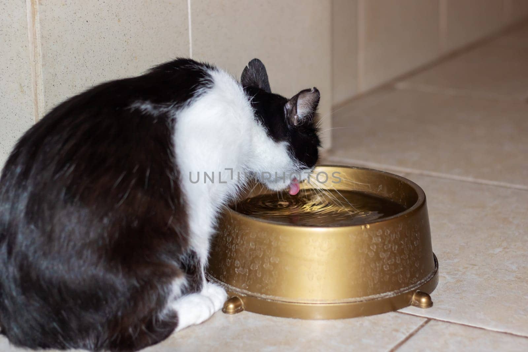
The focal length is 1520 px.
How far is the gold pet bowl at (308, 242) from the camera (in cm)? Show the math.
Edge pixels: (209, 259), (437, 259)
Real span ≈ 21.5 cm
Span in pixels = 437 - 209 = 228 px
Distance = focal length · real span / span in pixels = 1520 · 21.5 / 228 = 143.3 cm
